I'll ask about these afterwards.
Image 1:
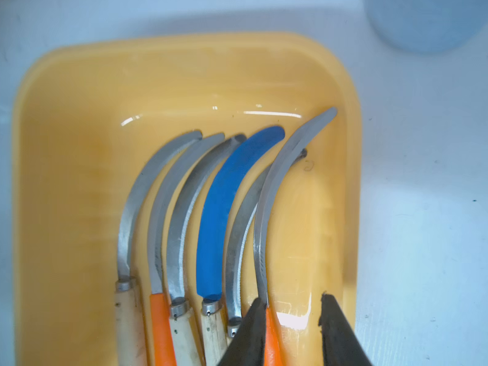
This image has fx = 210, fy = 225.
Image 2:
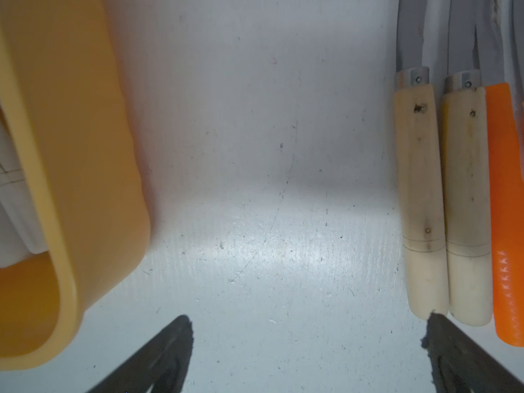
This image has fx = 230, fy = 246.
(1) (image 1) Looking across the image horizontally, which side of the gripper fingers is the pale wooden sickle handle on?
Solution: left
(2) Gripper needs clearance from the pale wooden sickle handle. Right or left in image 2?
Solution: left
